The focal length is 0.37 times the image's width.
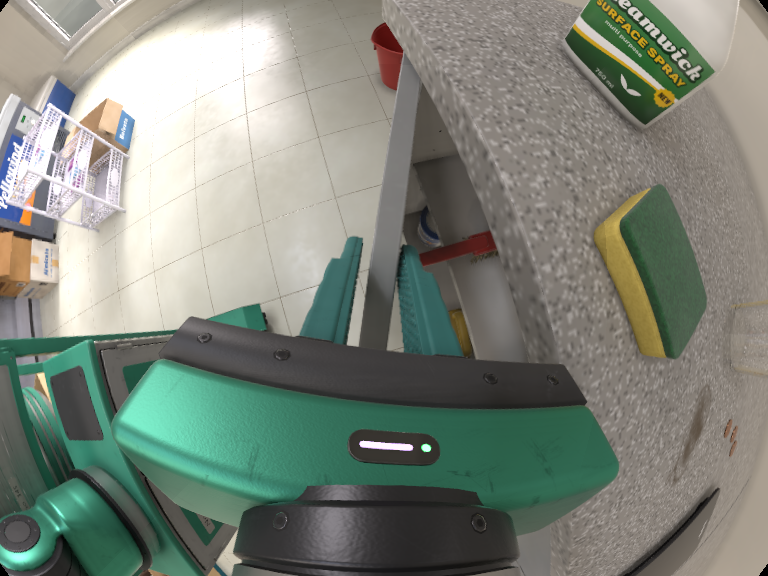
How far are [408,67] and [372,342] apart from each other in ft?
0.734

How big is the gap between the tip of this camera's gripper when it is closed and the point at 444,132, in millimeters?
350

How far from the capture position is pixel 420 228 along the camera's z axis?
0.769 m

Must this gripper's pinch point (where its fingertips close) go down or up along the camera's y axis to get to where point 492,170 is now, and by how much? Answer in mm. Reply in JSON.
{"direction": "up", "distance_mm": 43}

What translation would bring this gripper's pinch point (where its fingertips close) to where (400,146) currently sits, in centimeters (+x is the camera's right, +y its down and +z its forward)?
(1.4, -7.7, -2.2)

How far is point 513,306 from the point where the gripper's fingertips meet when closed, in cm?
39.4

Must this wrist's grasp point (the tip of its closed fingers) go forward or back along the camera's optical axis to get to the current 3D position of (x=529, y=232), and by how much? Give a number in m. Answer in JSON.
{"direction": "back", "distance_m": 0.070}

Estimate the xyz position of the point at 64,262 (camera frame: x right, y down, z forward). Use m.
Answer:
(-2.067, -0.165, 0.991)

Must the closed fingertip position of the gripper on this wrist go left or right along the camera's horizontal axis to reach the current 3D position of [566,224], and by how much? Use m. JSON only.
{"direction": "right", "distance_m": 0.108}

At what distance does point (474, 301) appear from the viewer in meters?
0.505

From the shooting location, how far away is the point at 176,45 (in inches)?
43.95

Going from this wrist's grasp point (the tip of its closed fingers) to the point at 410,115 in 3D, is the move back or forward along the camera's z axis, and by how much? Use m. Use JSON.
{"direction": "back", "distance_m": 0.020}

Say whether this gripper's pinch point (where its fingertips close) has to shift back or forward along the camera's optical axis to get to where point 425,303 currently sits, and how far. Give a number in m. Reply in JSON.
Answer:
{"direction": "back", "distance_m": 0.078}

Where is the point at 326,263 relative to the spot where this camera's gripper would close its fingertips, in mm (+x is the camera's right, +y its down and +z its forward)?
(-204, -65, 803)

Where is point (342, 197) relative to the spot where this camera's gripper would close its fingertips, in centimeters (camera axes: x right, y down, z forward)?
(-15.3, -31.7, 82.2)

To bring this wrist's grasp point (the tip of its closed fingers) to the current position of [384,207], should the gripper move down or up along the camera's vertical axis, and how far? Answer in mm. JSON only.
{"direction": "up", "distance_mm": 29}

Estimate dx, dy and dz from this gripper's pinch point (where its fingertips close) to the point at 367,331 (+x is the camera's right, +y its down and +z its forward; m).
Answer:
(-0.007, 0.050, -0.032)

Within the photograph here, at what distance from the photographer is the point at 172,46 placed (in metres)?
1.117
